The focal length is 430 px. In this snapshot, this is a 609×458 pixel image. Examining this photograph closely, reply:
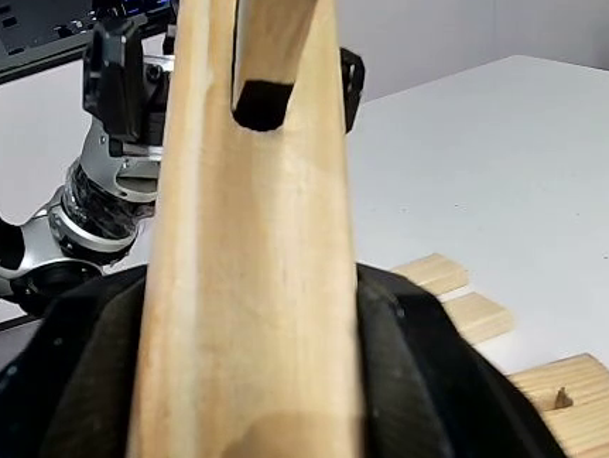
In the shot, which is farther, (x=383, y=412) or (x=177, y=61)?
(x=177, y=61)

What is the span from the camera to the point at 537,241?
42.0 centimetres

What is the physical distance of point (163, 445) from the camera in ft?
0.214

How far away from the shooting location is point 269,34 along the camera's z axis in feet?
0.233

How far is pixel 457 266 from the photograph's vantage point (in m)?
0.388

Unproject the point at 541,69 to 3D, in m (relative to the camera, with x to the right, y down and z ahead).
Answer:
(0.408, -0.274, 0.798)

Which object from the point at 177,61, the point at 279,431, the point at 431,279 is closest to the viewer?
the point at 279,431

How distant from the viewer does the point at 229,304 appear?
0.249 feet

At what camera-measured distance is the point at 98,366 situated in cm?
6.3

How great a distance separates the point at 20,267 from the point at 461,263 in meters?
0.385

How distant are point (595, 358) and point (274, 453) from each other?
0.282 meters

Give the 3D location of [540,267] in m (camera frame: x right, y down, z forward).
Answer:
(0.202, 0.034, 0.388)

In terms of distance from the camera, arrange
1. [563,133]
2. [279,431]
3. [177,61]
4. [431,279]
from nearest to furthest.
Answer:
[279,431], [177,61], [431,279], [563,133]

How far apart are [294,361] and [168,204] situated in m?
0.039

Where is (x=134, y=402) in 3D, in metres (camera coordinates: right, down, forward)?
(-0.029, 0.030, 0.070)

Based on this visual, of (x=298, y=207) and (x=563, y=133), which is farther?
(x=563, y=133)

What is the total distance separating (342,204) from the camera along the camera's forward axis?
0.292 ft

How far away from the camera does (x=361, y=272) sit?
89mm

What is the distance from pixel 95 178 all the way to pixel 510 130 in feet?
1.816

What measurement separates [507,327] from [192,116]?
1.053 ft

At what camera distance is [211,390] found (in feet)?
0.227

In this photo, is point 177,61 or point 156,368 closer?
point 156,368

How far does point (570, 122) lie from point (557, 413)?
0.479 meters
